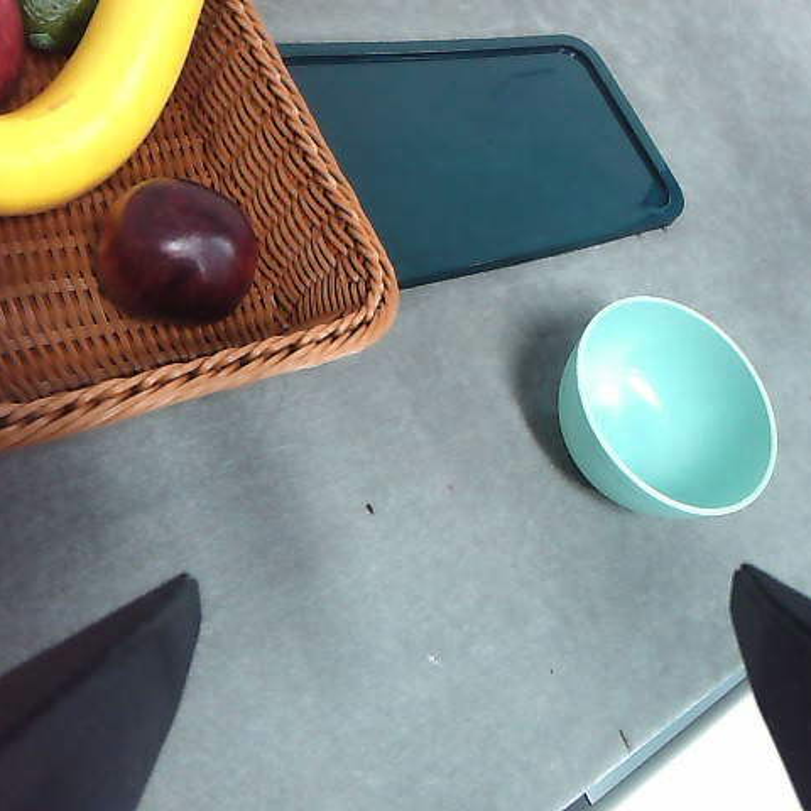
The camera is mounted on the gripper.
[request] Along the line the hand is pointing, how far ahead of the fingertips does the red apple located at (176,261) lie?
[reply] 19.1 cm.
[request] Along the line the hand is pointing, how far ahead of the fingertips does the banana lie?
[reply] 21.2 cm.
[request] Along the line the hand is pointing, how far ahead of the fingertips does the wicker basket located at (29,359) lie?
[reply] 19.4 cm.
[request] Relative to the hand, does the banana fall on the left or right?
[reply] Left.
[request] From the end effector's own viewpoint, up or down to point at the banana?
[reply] Up.
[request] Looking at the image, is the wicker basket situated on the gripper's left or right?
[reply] Left.
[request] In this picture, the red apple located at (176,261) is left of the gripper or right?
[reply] Left.
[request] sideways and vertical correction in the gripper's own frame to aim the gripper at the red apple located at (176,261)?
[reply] Left by 11.3 cm, up by 2.0 cm.
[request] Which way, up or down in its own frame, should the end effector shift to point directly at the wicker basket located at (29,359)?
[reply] Down.
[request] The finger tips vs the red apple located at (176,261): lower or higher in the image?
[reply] Lower.
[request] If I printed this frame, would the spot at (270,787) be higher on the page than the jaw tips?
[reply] No.
